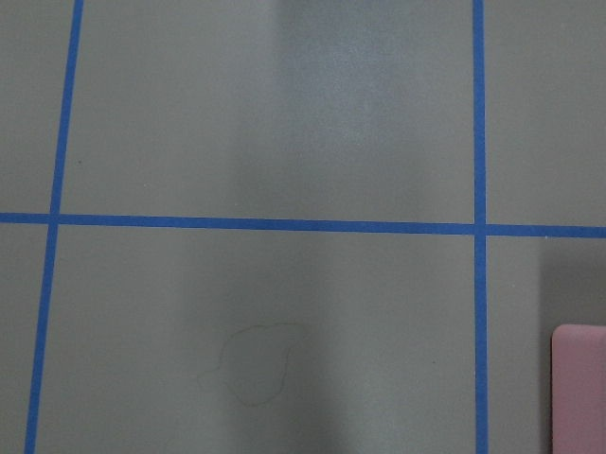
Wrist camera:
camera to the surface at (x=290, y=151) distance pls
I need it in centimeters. Approx. 42.2 cm.
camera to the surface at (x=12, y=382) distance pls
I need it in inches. Approx. 16.3 in.
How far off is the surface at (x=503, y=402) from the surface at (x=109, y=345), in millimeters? Approx. 361 mm.
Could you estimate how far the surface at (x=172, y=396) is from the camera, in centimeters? Approx. 40.3 cm.
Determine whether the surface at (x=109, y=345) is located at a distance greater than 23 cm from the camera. Yes.
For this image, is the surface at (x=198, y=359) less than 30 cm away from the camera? No.
